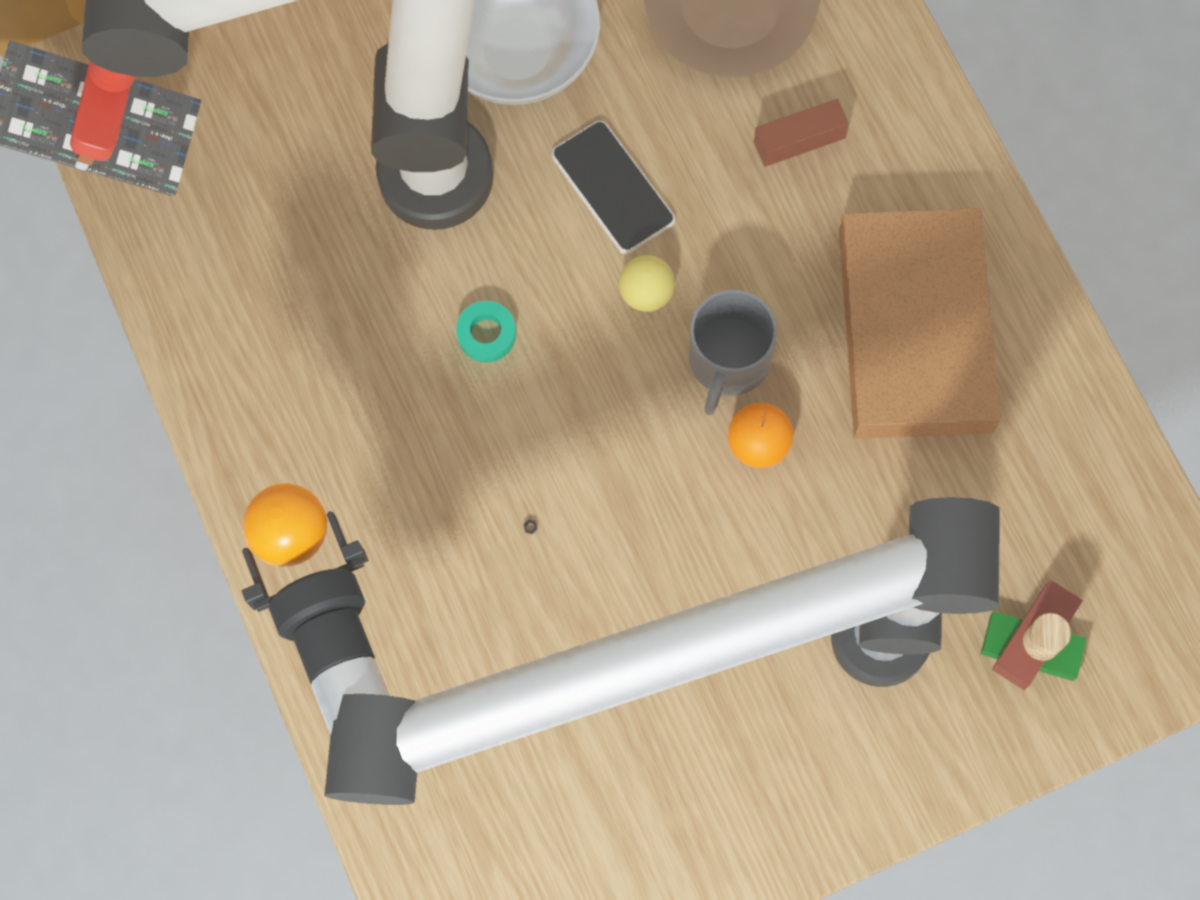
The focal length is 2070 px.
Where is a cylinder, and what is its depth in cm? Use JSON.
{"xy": [1046, 636], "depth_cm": 191.8}
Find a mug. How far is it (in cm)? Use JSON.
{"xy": [731, 344], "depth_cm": 209.9}
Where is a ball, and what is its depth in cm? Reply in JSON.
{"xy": [646, 283], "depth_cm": 206.5}
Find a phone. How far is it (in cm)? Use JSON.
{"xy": [613, 187], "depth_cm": 214.5}
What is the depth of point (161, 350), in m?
2.112
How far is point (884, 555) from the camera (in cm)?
165.6
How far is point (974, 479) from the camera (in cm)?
206.0
